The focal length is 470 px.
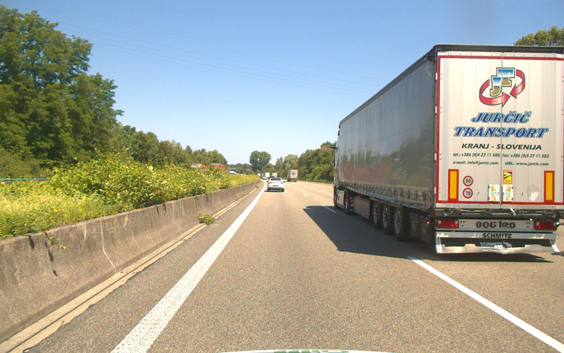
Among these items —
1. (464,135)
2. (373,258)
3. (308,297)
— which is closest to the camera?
(308,297)

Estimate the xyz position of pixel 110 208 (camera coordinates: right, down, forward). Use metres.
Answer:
(-3.02, 0.57, 8.14)

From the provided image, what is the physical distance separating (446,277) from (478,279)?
465 mm

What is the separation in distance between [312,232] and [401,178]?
10.0ft

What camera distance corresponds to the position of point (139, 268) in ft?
25.8

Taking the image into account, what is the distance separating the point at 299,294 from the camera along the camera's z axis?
6204 millimetres

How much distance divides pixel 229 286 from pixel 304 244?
4396mm

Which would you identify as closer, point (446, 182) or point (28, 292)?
point (28, 292)

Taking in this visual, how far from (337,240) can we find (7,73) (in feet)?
199

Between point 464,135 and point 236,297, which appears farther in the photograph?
point 464,135

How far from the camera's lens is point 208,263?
8355mm

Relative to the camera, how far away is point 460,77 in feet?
25.5

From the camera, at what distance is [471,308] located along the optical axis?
5599 millimetres

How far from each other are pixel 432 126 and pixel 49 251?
6724 mm

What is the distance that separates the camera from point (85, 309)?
545 centimetres

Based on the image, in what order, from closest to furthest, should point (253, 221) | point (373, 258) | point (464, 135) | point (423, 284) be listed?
point (423, 284)
point (464, 135)
point (373, 258)
point (253, 221)

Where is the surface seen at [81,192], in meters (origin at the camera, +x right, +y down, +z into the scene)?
(-4.07, 0.36, 9.41)

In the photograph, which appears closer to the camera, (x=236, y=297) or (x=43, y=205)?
(x=236, y=297)

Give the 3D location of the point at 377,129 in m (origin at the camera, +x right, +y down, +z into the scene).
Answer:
(2.73, -1.27, 14.34)

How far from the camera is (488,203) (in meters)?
7.74

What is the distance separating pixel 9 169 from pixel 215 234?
40.7 metres

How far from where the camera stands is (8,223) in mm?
5240

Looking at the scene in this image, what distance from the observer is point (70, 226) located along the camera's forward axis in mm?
6301
